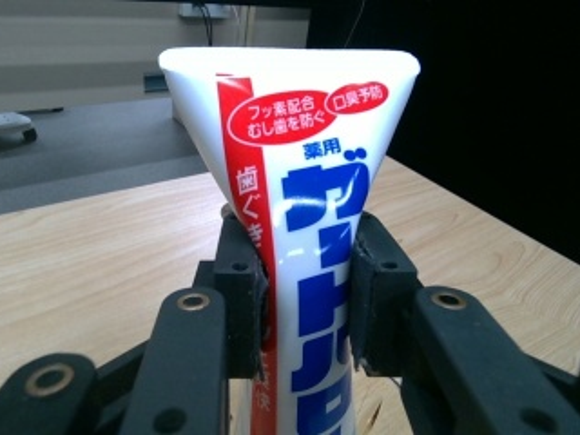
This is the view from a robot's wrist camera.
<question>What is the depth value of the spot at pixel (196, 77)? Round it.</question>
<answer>8 cm.</answer>
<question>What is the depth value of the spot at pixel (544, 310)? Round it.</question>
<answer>33 cm.</answer>
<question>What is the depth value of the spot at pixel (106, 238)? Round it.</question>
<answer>31 cm.</answer>
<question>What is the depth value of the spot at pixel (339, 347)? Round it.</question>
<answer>9 cm.</answer>
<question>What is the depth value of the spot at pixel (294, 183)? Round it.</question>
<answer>8 cm.</answer>
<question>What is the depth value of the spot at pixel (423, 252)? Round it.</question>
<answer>37 cm.</answer>
